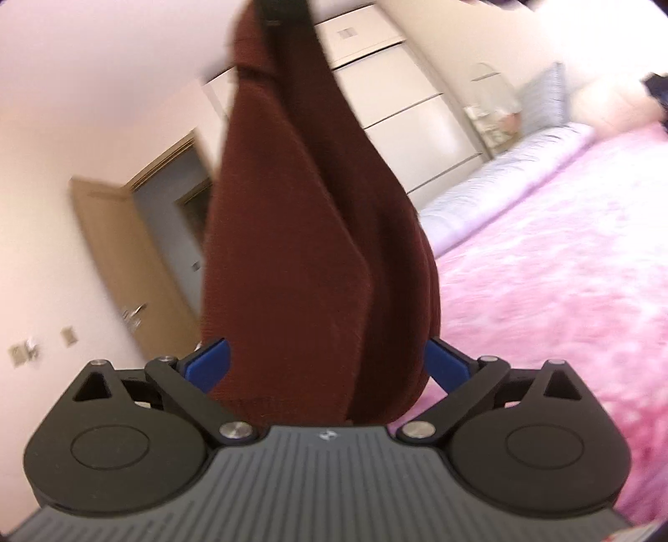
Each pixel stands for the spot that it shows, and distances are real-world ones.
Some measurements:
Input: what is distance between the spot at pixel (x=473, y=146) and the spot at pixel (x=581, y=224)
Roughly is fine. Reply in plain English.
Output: Measured point to point, the spot at pixel (x=473, y=146) and the spot at pixel (x=581, y=224) are 2306mm apart.
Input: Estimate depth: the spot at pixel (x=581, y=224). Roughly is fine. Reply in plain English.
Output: The spot at pixel (x=581, y=224) is at a depth of 515mm.
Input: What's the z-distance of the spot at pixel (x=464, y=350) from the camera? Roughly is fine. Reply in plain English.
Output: The z-distance from the camera to the spot at pixel (x=464, y=350) is 412mm.
